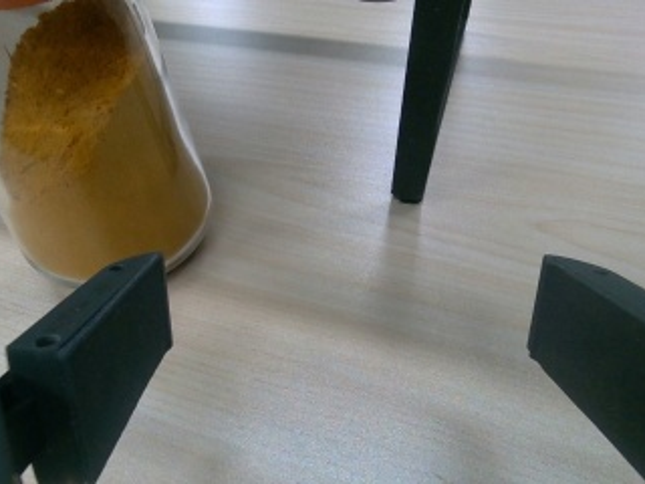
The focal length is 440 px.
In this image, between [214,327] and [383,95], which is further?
[383,95]

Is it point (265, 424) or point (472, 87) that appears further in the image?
point (472, 87)

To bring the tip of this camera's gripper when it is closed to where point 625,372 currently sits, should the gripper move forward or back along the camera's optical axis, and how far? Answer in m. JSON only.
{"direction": "back", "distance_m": 0.039}

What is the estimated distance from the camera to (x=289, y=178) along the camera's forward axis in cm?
20.8

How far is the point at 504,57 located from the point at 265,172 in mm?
182

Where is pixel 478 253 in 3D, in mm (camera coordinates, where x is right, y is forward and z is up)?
(61, 174, -4)

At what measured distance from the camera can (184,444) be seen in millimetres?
127

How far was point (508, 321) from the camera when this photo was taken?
6.02 inches

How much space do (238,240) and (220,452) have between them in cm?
8.3

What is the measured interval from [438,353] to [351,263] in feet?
0.156

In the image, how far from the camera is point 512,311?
0.156 metres

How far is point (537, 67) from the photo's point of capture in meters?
0.273

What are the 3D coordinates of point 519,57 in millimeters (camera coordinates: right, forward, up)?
(125, 283, 118)

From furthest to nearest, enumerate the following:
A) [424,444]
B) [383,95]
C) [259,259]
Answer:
[383,95] → [259,259] → [424,444]

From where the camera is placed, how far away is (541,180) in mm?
202

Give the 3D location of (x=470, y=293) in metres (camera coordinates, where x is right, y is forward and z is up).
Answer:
(0.054, 0.161, -0.019)

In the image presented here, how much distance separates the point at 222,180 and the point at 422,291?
10.7 centimetres

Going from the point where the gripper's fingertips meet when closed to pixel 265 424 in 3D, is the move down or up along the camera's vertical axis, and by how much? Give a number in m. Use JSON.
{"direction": "down", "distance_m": 0.048}

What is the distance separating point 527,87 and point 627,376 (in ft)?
0.743

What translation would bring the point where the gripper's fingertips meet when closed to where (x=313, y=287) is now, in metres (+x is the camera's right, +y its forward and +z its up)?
(-0.009, 0.052, -0.010)

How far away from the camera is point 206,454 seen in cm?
12.5

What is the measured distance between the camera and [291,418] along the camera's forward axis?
5.19 inches

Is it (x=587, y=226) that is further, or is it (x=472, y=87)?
(x=472, y=87)

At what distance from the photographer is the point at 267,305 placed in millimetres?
160

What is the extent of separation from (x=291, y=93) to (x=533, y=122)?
13.5cm

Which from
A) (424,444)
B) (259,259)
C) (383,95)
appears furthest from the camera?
(383,95)

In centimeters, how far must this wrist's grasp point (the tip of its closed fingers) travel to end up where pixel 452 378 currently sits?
5.8
